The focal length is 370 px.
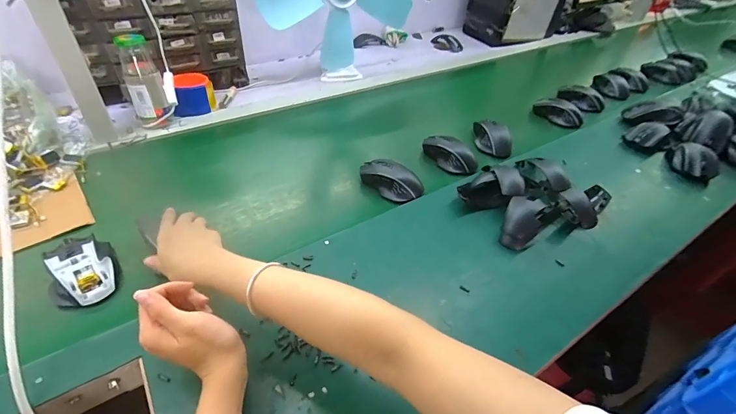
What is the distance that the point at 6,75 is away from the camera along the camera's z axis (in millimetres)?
708

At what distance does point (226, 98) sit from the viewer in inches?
33.05

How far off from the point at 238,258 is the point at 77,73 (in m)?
0.475

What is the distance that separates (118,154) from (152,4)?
296 millimetres

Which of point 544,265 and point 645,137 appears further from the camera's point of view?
point 645,137

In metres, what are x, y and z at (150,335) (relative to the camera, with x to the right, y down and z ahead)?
(-0.192, 0.113, 0.324)

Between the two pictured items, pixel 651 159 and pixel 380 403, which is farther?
pixel 651 159

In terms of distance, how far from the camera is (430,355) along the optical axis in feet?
0.938

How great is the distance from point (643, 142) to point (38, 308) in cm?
108.2

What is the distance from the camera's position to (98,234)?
1.757ft

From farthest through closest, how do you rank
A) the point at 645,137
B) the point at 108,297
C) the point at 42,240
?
the point at 645,137 > the point at 42,240 > the point at 108,297

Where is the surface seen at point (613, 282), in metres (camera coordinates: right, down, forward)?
(0.350, 0.107, 0.526)

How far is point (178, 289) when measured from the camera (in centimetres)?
36.4

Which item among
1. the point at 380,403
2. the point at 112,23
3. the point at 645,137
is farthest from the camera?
the point at 645,137

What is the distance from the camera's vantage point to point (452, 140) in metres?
0.714

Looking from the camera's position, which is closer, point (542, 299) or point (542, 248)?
point (542, 299)

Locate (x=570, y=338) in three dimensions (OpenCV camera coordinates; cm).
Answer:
(25.8, 16.7, 46.9)

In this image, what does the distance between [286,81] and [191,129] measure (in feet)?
0.955

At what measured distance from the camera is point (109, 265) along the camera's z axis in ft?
1.547

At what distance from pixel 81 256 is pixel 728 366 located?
0.821m

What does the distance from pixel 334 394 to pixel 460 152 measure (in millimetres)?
473

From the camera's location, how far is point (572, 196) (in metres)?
0.617

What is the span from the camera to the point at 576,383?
2.222 ft
